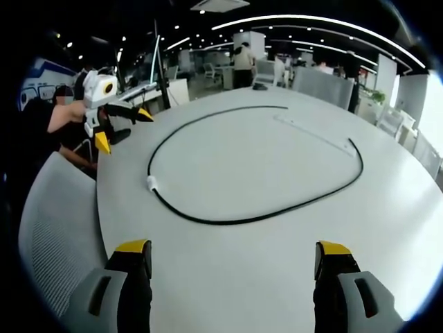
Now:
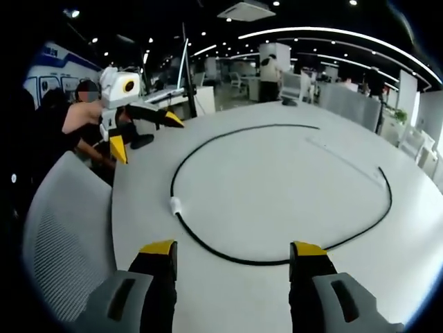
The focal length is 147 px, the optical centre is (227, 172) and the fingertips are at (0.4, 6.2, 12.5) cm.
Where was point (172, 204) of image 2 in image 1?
[149, 182]
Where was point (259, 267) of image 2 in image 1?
[232, 226]
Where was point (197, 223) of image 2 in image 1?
[173, 197]
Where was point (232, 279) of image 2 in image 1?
[207, 239]
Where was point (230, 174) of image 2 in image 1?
[201, 152]
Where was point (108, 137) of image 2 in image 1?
[93, 133]
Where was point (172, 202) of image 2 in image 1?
[148, 180]
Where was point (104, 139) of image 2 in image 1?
[89, 136]
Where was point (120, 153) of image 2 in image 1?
[104, 146]
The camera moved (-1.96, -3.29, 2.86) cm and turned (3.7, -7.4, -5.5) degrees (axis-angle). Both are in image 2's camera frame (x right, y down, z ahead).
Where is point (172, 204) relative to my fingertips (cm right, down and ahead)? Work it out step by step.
In image 1: (149, 182)
Lens distortion: too large to triangulate
Depth ≈ 23.4 cm
Right of the camera ≈ -9.3 cm
Down from the camera ≈ 5.4 cm
Offset = (right, down, depth) - fingertips = (-9.3, 5.4, 23.4) - (0.4, 6.2, 12.5) = (-9.7, -0.8, 10.9) cm
Between the fingers? no
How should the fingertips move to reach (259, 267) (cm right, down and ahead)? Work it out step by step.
In image 1: (232, 226)
Lens distortion: too large to triangulate
Depth ≈ 15.8 cm
Right of the camera ≈ 4.1 cm
Down from the camera ≈ 12.3 cm
Offset = (right, down, depth) - fingertips = (4.1, 12.3, 15.8) - (0.4, 6.2, 12.5) = (3.7, 6.1, 3.3) cm
Between the fingers? no
